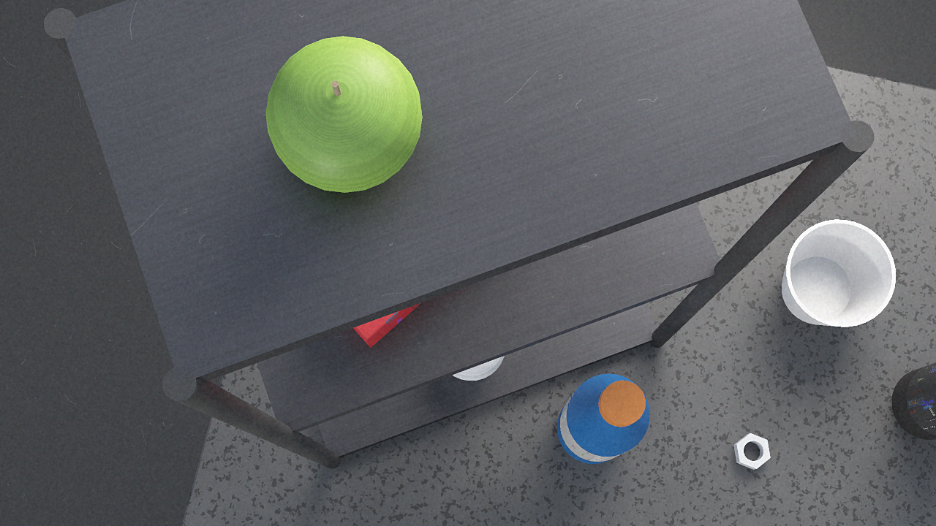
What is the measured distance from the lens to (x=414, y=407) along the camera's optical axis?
44.36 inches

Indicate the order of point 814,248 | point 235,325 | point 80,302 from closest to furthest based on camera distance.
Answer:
point 235,325 → point 814,248 → point 80,302

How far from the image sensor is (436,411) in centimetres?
112.6

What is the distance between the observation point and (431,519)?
44.31 inches

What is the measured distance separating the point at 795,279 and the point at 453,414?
31.3cm

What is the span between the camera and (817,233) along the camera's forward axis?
1109mm

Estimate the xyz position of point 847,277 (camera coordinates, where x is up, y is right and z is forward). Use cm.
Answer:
(-1.3, 32.3, 116.0)

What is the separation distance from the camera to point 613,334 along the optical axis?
1138 mm

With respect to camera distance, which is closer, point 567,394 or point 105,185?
point 567,394

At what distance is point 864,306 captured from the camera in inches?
43.91

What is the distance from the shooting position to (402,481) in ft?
3.713

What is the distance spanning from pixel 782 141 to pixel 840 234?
0.587 m

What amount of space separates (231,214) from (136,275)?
1.450 metres

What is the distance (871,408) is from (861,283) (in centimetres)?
10.5

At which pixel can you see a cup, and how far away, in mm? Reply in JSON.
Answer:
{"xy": [838, 275], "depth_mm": 1160}

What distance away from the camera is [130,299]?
6.374 feet

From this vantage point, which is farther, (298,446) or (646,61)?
(298,446)

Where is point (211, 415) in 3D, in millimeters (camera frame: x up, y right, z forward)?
(-68, -114, 603)
